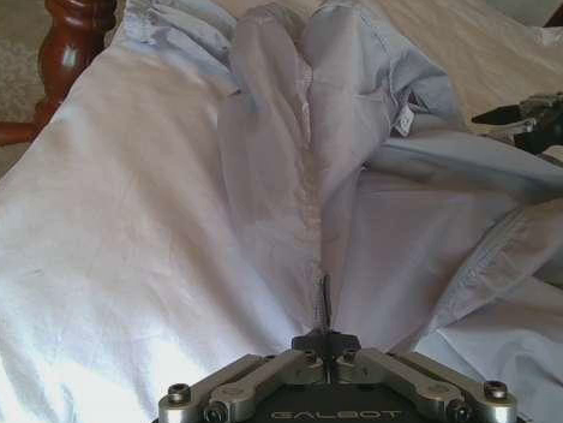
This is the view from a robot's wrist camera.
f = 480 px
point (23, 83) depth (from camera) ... 129.9 cm
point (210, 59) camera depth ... 39.0 cm
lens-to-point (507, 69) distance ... 94.6 cm
